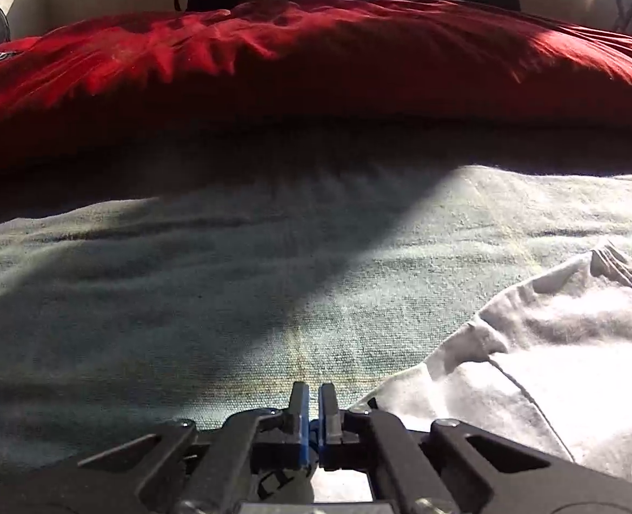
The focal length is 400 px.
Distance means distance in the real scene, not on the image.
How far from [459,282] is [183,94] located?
0.30 metres

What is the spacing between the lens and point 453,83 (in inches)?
15.02

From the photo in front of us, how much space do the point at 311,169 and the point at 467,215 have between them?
13.3cm

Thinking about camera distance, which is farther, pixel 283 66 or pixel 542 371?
pixel 283 66

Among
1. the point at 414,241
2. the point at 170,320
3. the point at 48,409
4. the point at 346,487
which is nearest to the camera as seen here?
the point at 346,487

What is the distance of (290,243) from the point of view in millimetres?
261

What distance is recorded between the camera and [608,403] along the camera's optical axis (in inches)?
6.12

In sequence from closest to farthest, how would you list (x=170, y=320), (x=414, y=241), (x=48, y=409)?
(x=48, y=409) → (x=170, y=320) → (x=414, y=241)

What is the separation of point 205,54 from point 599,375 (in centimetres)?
43.7

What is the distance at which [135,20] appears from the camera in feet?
2.00

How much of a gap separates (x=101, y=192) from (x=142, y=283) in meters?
0.15

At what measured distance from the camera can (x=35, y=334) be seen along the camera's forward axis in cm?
20.1

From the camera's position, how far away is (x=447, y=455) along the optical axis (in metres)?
0.08

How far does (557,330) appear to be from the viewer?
0.20 m

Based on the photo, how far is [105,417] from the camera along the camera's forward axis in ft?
0.53

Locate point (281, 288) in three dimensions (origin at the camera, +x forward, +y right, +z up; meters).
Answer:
(0.229, -0.020, -0.018)

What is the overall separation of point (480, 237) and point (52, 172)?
41.9 cm

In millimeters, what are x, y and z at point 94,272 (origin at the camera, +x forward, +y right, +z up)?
(244, -149, -8)

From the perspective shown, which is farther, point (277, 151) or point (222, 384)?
point (277, 151)

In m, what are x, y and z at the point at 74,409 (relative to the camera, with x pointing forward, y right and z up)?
(0.163, -0.120, -0.073)

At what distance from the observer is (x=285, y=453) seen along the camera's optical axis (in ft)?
0.29

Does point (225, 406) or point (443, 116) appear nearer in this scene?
point (225, 406)

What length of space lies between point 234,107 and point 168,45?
16.1cm
